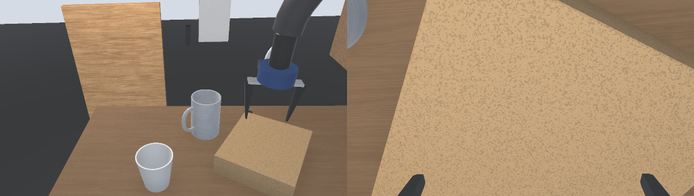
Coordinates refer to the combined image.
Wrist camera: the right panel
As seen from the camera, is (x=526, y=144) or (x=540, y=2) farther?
(x=526, y=144)

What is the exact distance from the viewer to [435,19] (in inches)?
4.91

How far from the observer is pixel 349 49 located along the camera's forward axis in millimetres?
193

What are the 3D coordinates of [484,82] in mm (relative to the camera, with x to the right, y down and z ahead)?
(-17, -7, 139)

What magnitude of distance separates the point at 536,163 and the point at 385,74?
12.3 centimetres

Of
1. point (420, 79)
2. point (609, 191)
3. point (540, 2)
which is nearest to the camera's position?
point (540, 2)

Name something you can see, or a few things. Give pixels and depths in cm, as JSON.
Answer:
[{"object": "box", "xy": [539, 104], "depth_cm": 14.3}]

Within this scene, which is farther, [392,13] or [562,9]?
[392,13]

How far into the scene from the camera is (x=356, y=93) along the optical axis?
210mm

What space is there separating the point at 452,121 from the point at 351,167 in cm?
15.4

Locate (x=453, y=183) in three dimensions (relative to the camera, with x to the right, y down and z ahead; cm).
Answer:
(-4.1, 5.2, 17.4)

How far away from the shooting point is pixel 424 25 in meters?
0.126

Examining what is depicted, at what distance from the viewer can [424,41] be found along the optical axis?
130mm

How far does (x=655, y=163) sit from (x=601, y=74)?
6.4 cm

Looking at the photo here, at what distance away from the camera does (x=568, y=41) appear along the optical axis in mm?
126

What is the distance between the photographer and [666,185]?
164 millimetres

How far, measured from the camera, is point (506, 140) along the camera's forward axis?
15.5cm

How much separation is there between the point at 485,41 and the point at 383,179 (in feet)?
0.373
